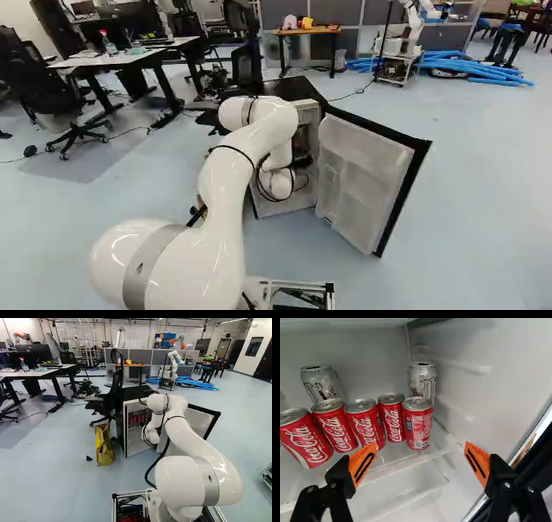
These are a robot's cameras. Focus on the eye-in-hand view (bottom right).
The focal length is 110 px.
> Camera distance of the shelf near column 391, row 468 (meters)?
Maybe 0.208 meters.
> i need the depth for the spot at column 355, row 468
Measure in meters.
It's roughly 0.127 meters from the lens.
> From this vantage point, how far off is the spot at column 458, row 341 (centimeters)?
Its depth is about 18.8 centimeters.
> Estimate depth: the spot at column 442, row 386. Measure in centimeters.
Somewhere near 26.3 centimeters.
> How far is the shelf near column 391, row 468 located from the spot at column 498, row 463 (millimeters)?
I'd say 167 millimeters.
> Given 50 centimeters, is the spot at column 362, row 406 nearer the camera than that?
Yep
